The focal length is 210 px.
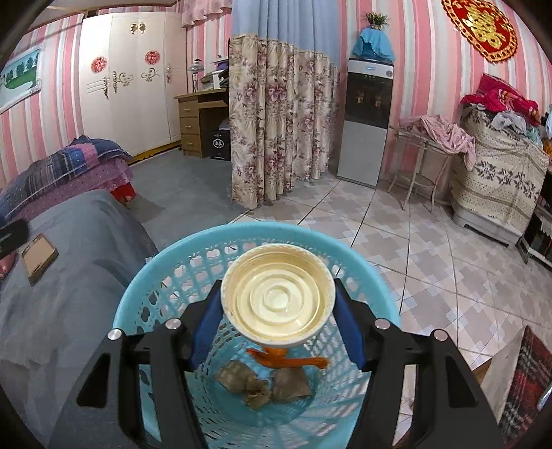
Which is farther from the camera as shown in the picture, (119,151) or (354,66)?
(354,66)

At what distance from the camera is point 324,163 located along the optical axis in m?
1.51

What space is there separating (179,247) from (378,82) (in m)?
1.66

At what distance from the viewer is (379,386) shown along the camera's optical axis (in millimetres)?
43

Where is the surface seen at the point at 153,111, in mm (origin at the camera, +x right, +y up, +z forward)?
(-1609, 1504, 2126)

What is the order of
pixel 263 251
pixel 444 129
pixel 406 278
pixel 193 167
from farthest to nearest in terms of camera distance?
pixel 193 167 → pixel 444 129 → pixel 406 278 → pixel 263 251

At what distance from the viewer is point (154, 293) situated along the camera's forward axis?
0.19 m

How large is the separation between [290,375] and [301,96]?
4.366ft

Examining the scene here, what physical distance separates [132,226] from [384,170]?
1912 mm

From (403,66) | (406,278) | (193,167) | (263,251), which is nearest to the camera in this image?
(263,251)

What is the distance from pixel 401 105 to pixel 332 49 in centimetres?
75.1

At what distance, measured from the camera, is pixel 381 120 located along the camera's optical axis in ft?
4.29

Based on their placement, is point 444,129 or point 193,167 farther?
point 193,167

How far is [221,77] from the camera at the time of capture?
1.56 meters

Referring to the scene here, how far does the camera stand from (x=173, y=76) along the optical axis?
2.11 meters

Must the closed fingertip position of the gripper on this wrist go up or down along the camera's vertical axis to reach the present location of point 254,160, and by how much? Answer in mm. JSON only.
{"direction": "up", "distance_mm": 364}

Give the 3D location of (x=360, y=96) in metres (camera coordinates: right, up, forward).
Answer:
(0.629, 0.982, 1.295)

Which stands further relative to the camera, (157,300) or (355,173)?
(355,173)

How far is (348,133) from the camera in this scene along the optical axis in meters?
1.47

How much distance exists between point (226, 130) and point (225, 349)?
2.10 meters

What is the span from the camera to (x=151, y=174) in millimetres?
1827

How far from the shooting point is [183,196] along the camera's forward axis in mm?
1413

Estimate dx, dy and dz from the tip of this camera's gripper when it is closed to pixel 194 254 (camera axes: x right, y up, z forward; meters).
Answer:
(-0.097, 0.005, 0.107)

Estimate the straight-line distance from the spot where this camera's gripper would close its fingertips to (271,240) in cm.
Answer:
13.4

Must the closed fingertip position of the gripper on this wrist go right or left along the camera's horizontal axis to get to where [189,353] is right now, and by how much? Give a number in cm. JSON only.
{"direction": "left", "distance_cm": 3.2}

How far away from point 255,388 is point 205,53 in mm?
3189

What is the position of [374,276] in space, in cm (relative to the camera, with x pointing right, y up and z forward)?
(9.3, -4.7, 18.3)
